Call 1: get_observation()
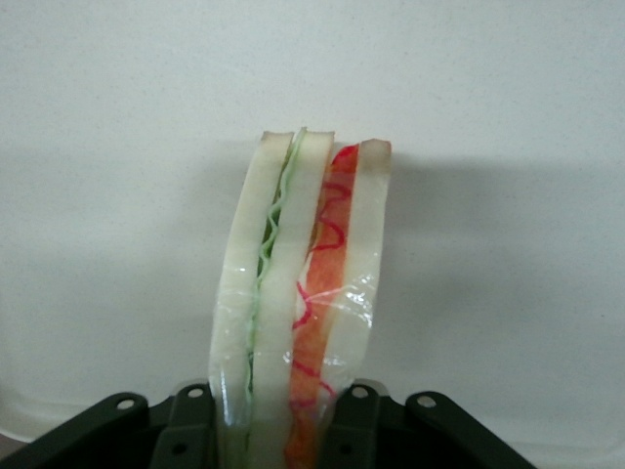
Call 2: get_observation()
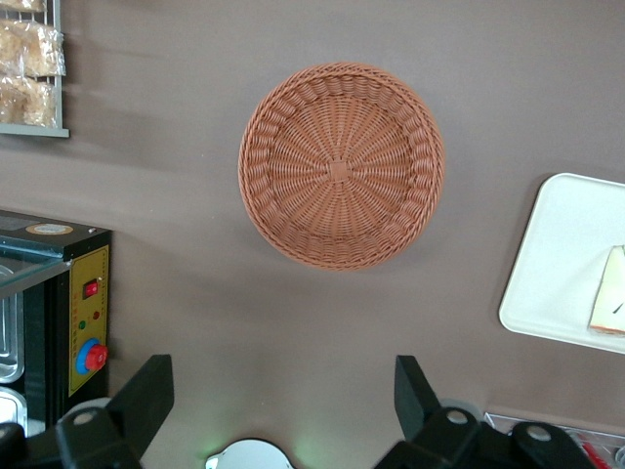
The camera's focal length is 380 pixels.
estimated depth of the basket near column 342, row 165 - 0.580 m.
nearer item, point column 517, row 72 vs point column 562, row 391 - Point column 517, row 72.
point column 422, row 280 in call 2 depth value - 0.626 m.
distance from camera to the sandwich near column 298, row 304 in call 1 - 0.110 m.
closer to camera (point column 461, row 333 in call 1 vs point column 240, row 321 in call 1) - Point column 240, row 321 in call 1.
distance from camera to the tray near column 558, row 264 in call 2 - 0.603 m.
